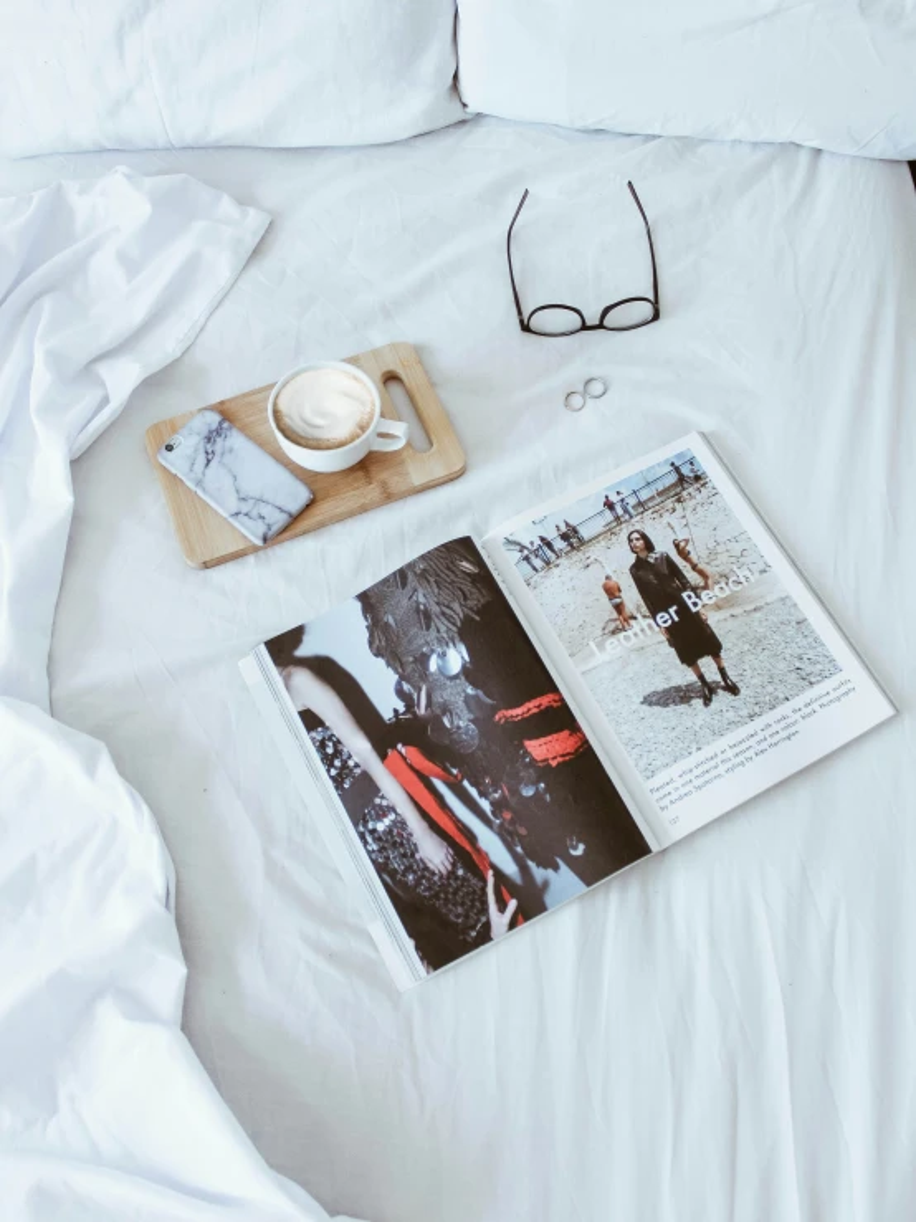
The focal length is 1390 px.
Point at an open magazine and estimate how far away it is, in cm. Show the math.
Location: (554, 703)
Opposite edges: (316, 812), (807, 589)
Apparent size = sqrt((807 - 316)^2 + (812 - 589)^2) = 539 px
Actual size ≈ 44.5 cm
Depth = focal length * actual size / apparent size = 1390 * 44.5 / 539 = 114.8 cm
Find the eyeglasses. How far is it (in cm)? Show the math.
Location: (576, 316)
Opposite edges: (516, 301), (657, 296)
Apparent size = sqrt((657 - 516)^2 + (301 - 296)^2) = 141 px
Actual size ≈ 13.2 cm
Depth = focal length * actual size / apparent size = 1390 * 13.2 / 141 = 130.1 cm
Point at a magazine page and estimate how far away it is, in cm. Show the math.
Location: (447, 758)
Opposite edges: (364, 592), (529, 920)
Apparent size = sqrt((529 - 364)^2 + (920 - 592)^2) = 367 px
Actual size ≈ 29.6 cm
Depth = focal length * actual size / apparent size = 1390 * 29.6 / 367 = 112.1 cm
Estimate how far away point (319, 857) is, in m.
1.090
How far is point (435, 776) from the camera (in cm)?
111.8
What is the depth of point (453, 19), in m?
1.336
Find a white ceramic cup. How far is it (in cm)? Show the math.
Location: (343, 452)
Opposite edges: (268, 414), (405, 439)
Apparent size = sqrt((405 - 268)^2 + (439 - 414)^2) = 139 px
Actual size ≈ 11.9 cm
Depth = focal length * actual size / apparent size = 1390 * 11.9 / 139 = 119.0 cm
